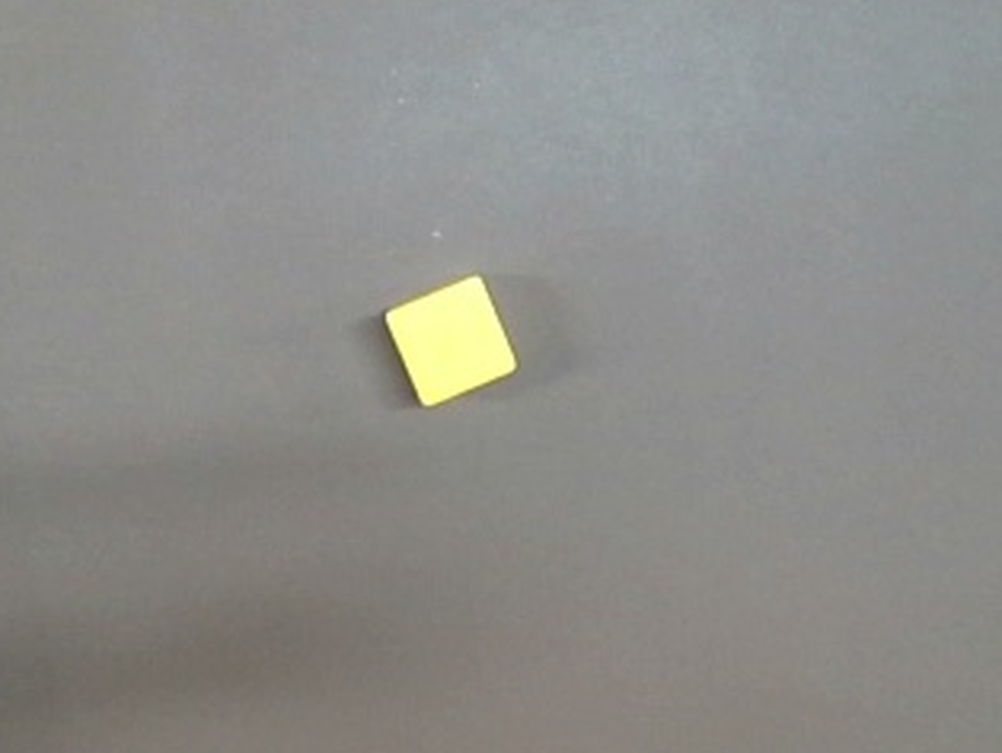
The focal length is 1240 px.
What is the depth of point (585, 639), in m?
0.675
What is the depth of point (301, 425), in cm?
65.4
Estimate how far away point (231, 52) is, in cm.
61.7
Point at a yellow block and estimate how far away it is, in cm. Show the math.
Position in the image: (451, 336)
Opposite edges: (402, 361), (499, 322)
Size in the image = sqrt((499 - 402)^2 + (361 - 322)^2) = 105 px
Physical size: about 5.2 cm
Distance = focal length * physical size / size in the image = 1240 * 5.2 / 105 = 61.4 cm
